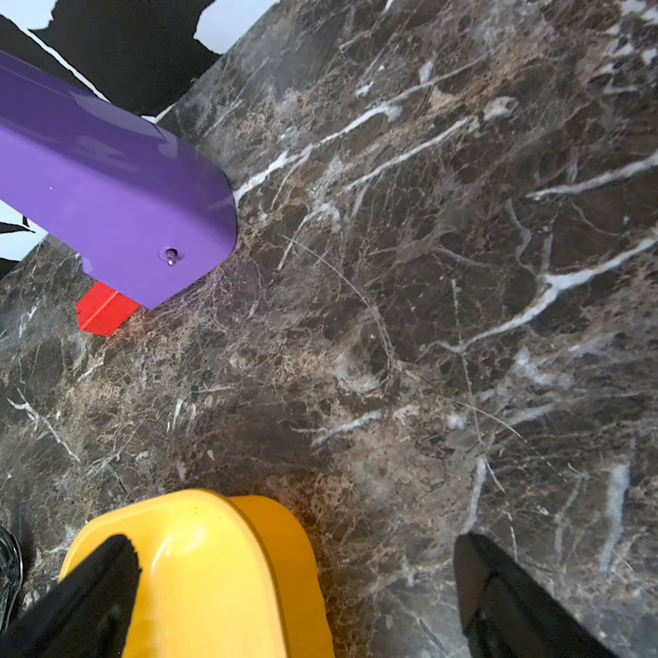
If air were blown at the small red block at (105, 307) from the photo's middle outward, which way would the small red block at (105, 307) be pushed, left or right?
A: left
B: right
A: left
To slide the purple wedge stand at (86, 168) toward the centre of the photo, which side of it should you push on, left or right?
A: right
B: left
B: left
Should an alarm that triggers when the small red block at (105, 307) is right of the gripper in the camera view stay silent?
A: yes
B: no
A: yes
